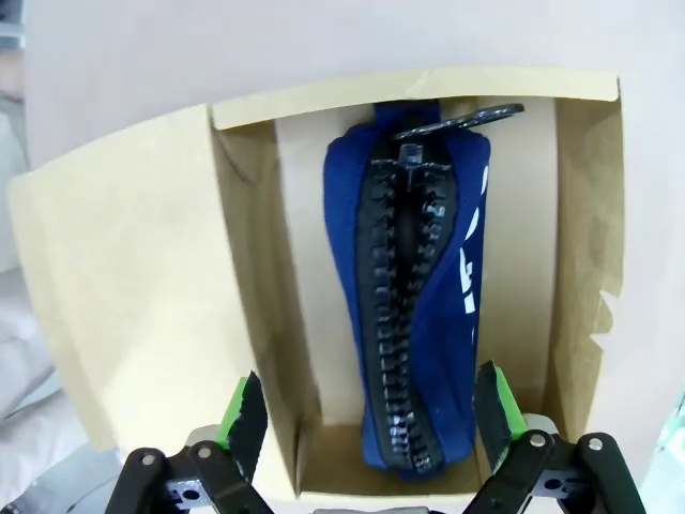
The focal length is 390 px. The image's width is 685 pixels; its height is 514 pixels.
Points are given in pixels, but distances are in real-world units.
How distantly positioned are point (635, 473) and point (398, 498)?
29.3 centimetres

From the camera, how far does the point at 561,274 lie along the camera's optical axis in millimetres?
226

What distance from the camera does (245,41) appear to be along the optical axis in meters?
0.22

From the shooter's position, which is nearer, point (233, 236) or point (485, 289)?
point (233, 236)

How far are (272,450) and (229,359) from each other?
0.214 ft

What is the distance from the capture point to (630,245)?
22.3cm

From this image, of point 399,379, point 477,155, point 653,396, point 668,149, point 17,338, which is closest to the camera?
point 477,155

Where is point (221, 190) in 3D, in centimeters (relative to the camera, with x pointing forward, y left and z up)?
(16.8, 5.5, 3.3)

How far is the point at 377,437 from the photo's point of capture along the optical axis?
7.38 inches

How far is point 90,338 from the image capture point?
0.751 feet

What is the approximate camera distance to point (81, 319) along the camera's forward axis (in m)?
0.23

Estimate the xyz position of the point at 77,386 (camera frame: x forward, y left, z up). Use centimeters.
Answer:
(25.2, 21.5, -10.0)

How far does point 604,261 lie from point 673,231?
12.7 centimetres

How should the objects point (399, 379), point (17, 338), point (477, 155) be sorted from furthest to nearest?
point (17, 338) > point (399, 379) > point (477, 155)

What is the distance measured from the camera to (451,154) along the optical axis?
0.15 metres

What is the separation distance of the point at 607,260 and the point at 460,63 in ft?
0.47

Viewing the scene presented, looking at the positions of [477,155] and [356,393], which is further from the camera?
[356,393]

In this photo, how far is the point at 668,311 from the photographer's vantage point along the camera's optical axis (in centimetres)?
23.0

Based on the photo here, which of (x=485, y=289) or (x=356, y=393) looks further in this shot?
(x=356, y=393)

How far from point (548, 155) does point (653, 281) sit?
0.13 meters

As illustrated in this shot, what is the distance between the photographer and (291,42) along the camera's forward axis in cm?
21.8

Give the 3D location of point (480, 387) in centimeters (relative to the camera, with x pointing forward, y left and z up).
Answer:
(13.6, -5.2, -4.7)

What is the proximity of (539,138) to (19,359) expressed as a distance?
524 mm
